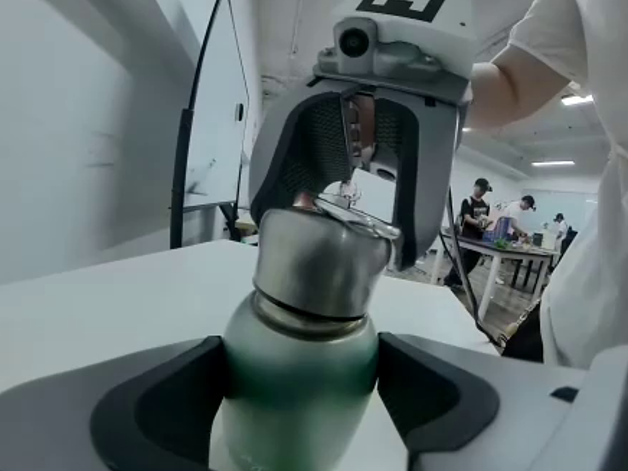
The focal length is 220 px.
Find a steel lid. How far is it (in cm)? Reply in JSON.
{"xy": [320, 261], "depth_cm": 7.9}
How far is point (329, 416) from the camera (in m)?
0.080
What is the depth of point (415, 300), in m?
0.345
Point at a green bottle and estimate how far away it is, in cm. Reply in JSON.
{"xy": [295, 399], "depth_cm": 7.7}
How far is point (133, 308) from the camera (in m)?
0.217
